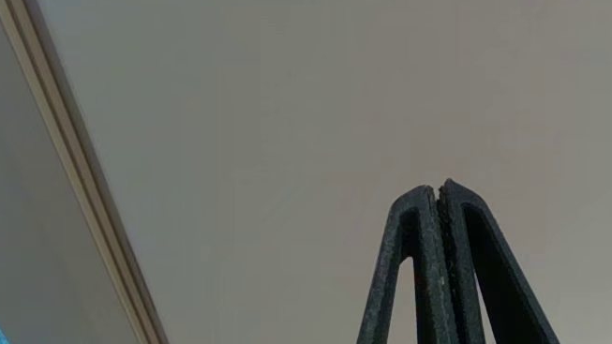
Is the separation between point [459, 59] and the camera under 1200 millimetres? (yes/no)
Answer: Yes
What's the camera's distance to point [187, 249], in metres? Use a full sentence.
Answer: From the lens, point [187, 249] is about 0.788 metres away.
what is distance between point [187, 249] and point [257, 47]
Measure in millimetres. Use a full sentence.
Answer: Measured in 3D, the distance from point [187, 249] to point [257, 47] is 297 millimetres.
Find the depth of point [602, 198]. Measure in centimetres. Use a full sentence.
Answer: The z-distance from the camera to point [602, 198] is 58.3 centimetres.
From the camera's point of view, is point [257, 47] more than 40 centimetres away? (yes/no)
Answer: Yes
